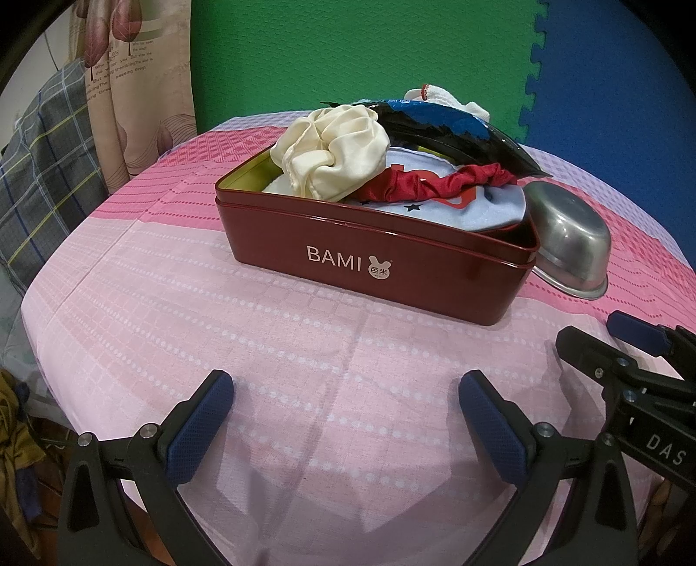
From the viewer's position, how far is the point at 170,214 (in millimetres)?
201

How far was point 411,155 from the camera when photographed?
149 millimetres

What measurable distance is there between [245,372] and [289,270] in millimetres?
62

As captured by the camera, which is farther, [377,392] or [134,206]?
[134,206]

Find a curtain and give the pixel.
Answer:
[144, 87]

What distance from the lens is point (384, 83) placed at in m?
0.376

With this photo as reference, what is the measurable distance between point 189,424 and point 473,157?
19.3 centimetres

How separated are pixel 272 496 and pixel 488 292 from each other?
0.416 feet

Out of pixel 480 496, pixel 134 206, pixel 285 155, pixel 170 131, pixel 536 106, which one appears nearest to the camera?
pixel 480 496

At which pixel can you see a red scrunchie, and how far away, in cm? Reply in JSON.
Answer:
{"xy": [431, 183], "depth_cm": 12.6}

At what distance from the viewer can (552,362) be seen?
11.1cm

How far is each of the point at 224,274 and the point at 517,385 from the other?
174 mm

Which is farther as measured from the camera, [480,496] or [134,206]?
[134,206]

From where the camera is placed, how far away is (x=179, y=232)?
0.593 ft

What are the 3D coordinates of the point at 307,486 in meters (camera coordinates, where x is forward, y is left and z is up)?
(0.081, 0.014, -0.072)

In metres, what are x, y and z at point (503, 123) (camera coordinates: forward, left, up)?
(0.357, -0.294, 0.322)

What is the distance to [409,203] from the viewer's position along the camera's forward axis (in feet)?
0.421

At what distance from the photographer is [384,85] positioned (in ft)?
1.245

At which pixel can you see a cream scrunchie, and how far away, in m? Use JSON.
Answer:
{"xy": [335, 153], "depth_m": 0.122}

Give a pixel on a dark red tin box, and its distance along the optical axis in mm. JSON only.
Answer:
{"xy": [348, 266], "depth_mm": 129}

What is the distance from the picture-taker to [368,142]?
0.117 m
